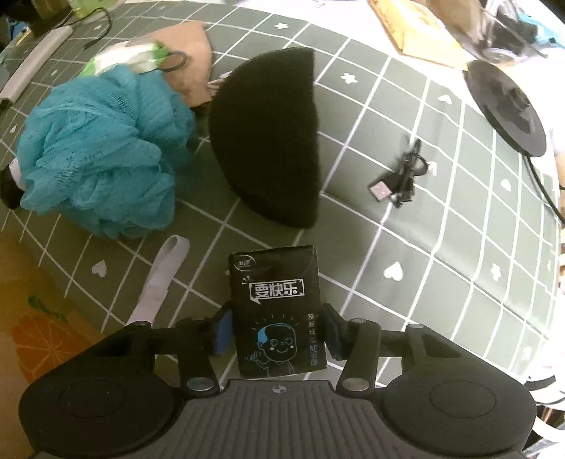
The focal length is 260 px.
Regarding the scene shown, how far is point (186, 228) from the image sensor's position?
177mm

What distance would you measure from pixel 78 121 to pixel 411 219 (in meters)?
0.222

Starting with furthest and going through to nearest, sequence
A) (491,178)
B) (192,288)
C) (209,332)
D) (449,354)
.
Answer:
(491,178)
(192,288)
(209,332)
(449,354)

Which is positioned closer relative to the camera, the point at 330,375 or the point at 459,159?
the point at 330,375

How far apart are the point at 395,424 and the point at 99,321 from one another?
204 millimetres

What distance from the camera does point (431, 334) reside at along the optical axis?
0.079m

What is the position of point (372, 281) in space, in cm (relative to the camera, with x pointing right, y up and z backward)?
(6.4, -2.5, -17.3)

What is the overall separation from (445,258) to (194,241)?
18.8cm

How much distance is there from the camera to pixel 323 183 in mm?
184

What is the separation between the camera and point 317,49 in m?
0.211

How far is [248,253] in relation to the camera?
0.133 m

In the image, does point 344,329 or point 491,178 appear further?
point 491,178

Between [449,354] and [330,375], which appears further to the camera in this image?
[330,375]

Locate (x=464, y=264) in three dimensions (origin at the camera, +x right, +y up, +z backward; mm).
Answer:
(150, -15, -176)

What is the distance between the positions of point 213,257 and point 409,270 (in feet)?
0.453

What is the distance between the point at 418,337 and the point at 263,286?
0.076 meters

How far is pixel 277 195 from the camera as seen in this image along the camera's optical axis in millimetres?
143

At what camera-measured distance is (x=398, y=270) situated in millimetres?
174

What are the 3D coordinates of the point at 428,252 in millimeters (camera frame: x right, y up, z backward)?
(113, -5, -177)

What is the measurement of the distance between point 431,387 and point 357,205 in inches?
5.79

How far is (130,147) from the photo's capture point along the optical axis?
11.4 cm

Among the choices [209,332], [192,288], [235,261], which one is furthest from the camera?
[192,288]

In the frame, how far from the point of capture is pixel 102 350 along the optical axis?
0.064m
